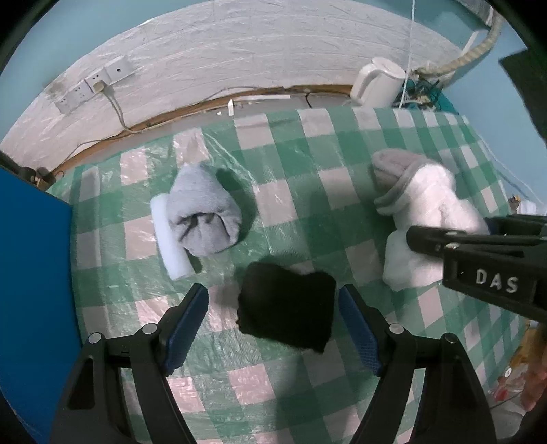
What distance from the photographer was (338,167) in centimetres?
17.5

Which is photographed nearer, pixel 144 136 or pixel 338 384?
pixel 338 384

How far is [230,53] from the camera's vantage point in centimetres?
45.8

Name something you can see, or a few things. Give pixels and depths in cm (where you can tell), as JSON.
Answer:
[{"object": "black cloth", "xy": [287, 311]}, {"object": "checked tablecloth", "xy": [307, 191], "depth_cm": 17.0}]

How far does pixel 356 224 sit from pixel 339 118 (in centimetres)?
10.4

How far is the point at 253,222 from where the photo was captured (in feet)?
0.533

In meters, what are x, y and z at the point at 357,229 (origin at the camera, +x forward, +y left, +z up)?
(0.168, -0.073, 0.001)

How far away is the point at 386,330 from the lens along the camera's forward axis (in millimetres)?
68

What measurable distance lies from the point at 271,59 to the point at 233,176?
2.007ft

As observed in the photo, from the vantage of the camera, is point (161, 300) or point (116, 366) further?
point (161, 300)

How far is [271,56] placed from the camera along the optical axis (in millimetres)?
501

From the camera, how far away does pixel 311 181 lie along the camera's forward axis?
0.564ft

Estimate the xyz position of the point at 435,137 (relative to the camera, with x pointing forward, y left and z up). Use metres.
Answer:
(0.189, -0.212, 0.119)

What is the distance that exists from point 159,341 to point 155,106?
79.0 cm

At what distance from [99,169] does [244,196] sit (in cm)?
15.4

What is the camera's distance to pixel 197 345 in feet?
0.443

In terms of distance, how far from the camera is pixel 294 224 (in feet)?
0.541

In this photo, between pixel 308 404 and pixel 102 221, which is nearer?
pixel 308 404
